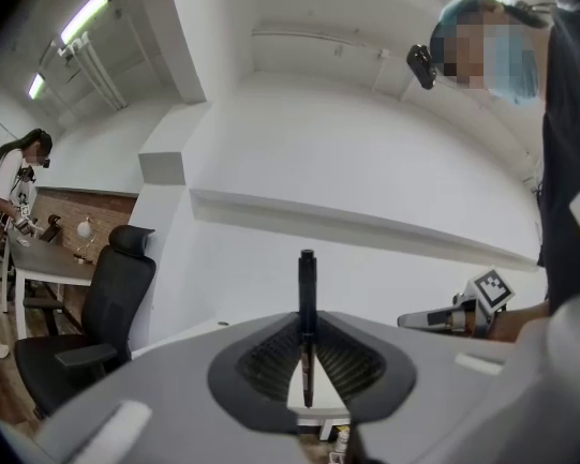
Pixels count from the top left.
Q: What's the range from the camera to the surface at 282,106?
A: 118.0 cm
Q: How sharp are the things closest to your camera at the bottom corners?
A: Blurry and out of focus
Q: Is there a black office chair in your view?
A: Yes, there is a black office chair on the left.
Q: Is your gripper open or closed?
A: Closed, or nearly closed
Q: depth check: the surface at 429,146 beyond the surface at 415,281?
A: yes
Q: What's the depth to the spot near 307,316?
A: 10.0 cm
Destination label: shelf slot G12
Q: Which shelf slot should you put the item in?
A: Slot G12
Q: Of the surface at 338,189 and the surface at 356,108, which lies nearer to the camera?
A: the surface at 338,189
